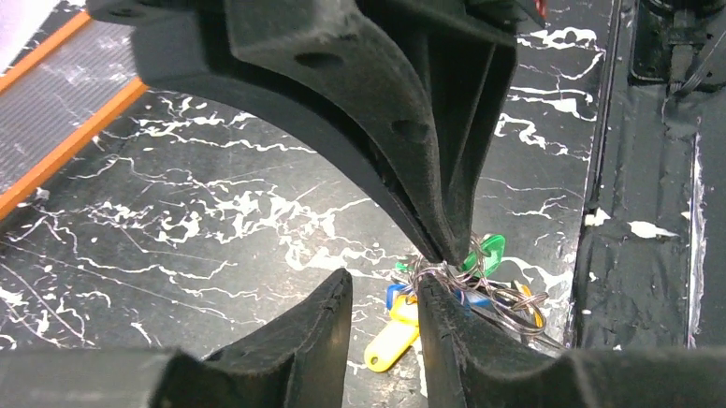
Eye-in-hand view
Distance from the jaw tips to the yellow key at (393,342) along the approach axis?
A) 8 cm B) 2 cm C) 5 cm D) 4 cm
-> D
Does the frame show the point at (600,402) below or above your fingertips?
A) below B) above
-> A
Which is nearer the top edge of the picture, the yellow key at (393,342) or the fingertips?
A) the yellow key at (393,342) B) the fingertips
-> B
